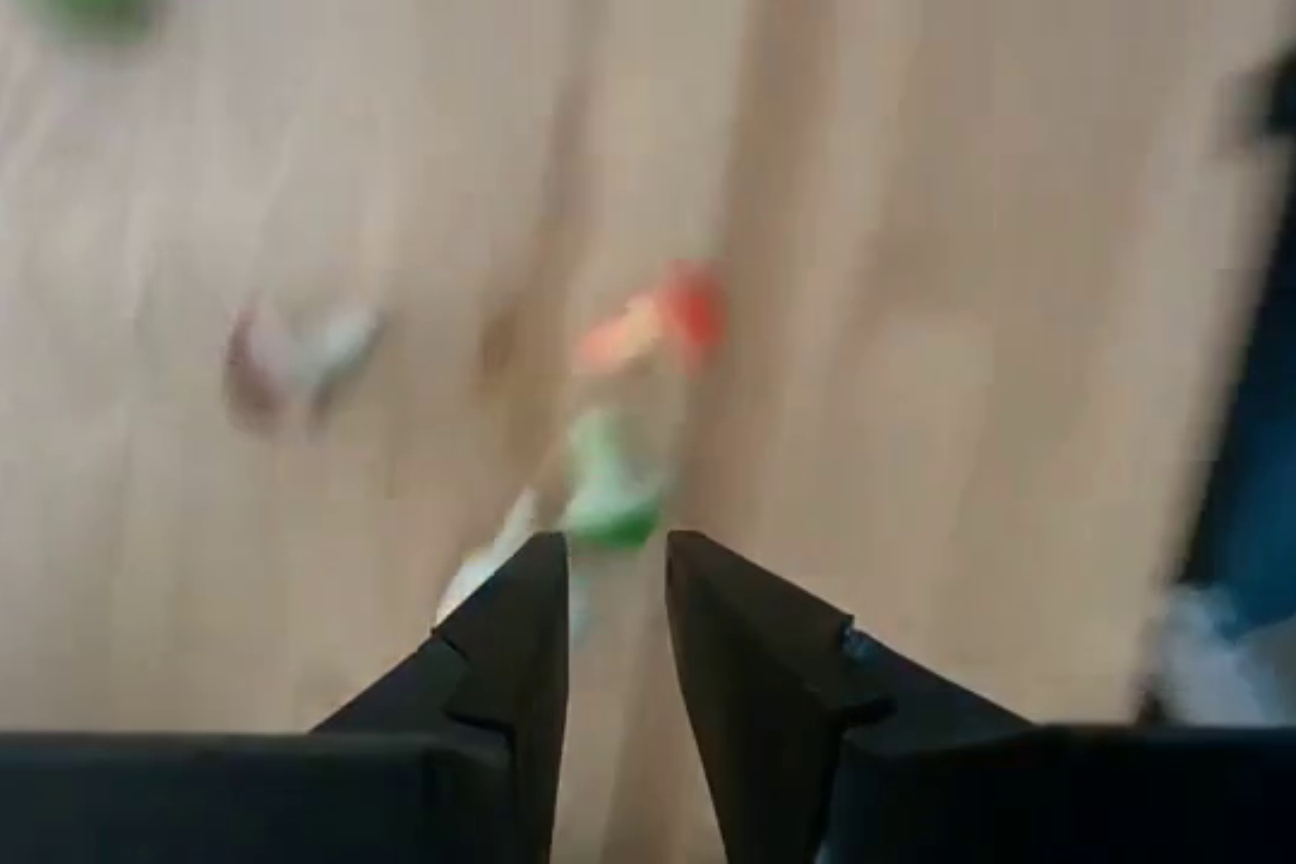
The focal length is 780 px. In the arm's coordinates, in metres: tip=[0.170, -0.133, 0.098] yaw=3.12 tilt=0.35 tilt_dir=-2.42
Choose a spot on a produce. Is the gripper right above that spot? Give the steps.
Produce: pixel (610, 471)
Spot straight below the gripper: (477, 469)
Error right in the image ≈ 0.032 m
Error up in the image ≈ 0.000 m
Image right, in the arm's axes = (cos(yaw), sin(yaw)) = (cos(3.12), sin(3.12)) = (-1.000, 0.022)
Image up, in the arm's axes = (-sin(yaw), cos(yaw)) = (-0.022, -1.000)
Move = error right × image right + error up × image up = 0.032 × (-1.000, 0.022) + 0.000 × (-0.022, -1.000) = (-0.032, 0.001) m
Target = tip + move = (0.170, -0.133) + (-0.032, 0.001) = (0.138, -0.132) m
Distance to move = √((-0.032)² + 0.001²) = 0.032 m
Lined up (within 0.02 m)? 0.032 ≥ 0.02, so no
